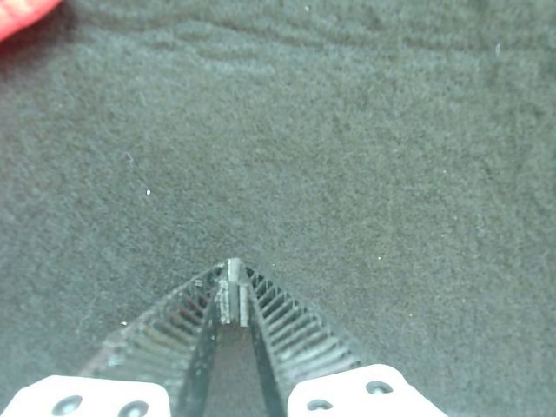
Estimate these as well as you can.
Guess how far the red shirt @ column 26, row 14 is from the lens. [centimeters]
approximately 14.5 cm
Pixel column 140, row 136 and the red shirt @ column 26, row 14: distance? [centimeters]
approximately 5.9 cm
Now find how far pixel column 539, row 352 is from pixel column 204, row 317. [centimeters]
approximately 15.4 cm
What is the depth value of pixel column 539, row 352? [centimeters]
approximately 17.0 cm
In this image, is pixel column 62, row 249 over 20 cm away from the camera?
no
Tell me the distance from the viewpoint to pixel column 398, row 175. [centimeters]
approximately 16.4 cm
